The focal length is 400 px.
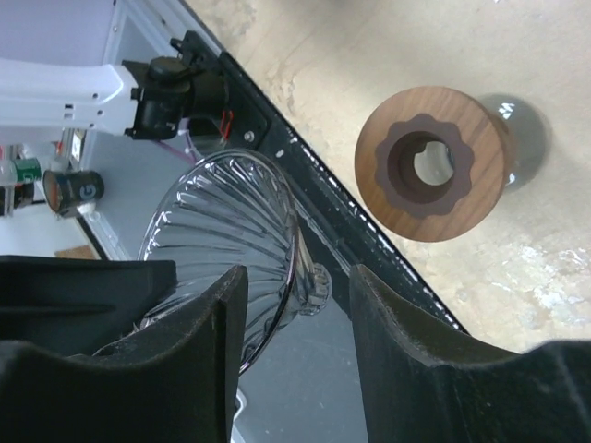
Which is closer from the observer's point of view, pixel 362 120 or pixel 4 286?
pixel 4 286

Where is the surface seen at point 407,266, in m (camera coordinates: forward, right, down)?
(0.439, 0.123, 0.049)

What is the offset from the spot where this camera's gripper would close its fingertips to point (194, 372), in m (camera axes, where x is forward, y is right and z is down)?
(-0.075, -0.020, 0.010)

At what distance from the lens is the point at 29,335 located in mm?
179

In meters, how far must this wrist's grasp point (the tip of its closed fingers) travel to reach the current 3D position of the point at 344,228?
0.336

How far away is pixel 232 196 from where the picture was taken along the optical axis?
0.200m

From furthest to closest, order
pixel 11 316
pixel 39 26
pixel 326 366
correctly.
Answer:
pixel 39 26
pixel 326 366
pixel 11 316

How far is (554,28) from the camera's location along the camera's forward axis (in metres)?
0.308

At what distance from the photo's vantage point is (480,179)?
23.4cm

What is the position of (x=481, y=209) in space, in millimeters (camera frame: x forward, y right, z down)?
(237, 111, -7)

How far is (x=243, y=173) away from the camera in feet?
0.619

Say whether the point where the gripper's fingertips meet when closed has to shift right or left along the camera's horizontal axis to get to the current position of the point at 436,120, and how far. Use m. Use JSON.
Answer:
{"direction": "right", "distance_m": 0.085}

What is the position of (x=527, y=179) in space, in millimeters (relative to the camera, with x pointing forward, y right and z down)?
(344, 202, -37)

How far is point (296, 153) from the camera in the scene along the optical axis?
1.649 ft

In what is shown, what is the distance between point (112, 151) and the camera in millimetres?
805

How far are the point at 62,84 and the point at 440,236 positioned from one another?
37.1 centimetres

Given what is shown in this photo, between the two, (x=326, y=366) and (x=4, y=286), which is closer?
(x=4, y=286)

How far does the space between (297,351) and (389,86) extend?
0.378m

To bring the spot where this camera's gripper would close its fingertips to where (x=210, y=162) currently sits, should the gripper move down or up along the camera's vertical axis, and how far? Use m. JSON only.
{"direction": "up", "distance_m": 0.046}

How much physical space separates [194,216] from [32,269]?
78mm

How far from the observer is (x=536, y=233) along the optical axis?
34.9 centimetres

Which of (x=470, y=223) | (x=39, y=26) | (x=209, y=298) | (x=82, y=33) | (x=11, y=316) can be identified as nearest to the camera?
(x=209, y=298)

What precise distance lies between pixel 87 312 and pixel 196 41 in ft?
1.569

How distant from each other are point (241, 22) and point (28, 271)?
1.429 feet

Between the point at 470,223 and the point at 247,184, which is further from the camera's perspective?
the point at 470,223

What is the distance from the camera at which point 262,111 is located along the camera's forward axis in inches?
20.50

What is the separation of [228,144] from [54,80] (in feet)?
0.772
